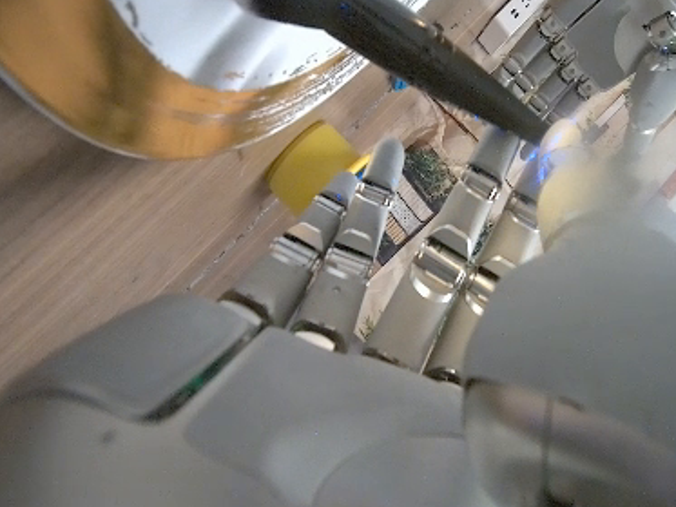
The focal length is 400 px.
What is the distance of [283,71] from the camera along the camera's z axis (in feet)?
0.614

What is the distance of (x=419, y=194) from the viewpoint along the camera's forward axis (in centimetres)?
71.8

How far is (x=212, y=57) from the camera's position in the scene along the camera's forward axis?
0.142 metres

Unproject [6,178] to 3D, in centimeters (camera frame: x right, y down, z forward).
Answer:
(-8.6, -1.8, 12.6)

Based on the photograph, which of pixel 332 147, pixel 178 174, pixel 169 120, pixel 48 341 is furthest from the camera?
pixel 332 147

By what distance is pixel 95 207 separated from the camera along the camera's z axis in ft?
0.567

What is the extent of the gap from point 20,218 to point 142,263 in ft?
0.394

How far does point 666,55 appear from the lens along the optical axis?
0.259m

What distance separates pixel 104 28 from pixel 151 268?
20.6 centimetres

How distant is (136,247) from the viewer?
236 millimetres

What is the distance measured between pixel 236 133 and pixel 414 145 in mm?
595

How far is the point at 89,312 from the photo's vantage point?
25.7 cm

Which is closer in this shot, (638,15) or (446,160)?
(638,15)

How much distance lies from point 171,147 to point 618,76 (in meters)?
0.342

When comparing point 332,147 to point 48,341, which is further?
point 332,147

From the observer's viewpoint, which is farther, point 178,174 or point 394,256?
point 394,256

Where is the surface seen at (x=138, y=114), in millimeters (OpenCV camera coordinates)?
(-54, -36, 125)

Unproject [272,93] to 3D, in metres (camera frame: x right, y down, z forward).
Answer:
(-0.027, -0.067, 0.190)

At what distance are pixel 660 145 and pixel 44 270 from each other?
42.44 inches

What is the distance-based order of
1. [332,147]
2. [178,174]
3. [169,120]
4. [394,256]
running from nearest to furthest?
[169,120] → [178,174] → [332,147] → [394,256]

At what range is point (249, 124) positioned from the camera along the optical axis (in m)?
0.187

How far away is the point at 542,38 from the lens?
1.056 ft
